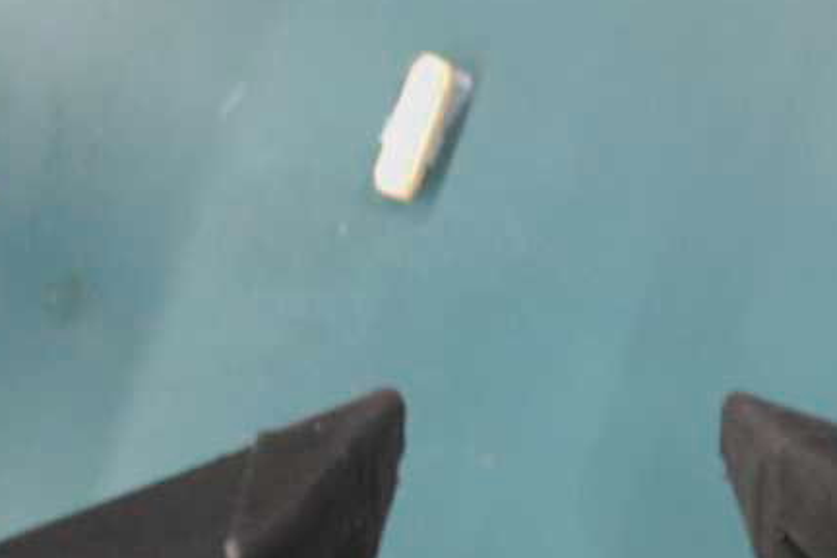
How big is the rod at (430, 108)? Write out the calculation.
Physical span ≈ 2.5 cm
Opposite edges: (393, 202), (451, 58)
Span in pixels = √((451 − 393)² + (202 − 58)²) = 155 px
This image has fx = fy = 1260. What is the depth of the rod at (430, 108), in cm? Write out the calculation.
Depth = focal length × physical span ÷ span in pixels = 1260 × 2.5 ÷ 155 = 20.3 cm
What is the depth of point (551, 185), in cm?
21.3
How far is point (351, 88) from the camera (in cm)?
21.1
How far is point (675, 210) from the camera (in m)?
0.214
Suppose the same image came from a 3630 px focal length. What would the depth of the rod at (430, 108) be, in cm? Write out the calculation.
Depth = focal length × physical span ÷ span in pixels = 3630 × 2.5 ÷ 155 = 58.5 cm
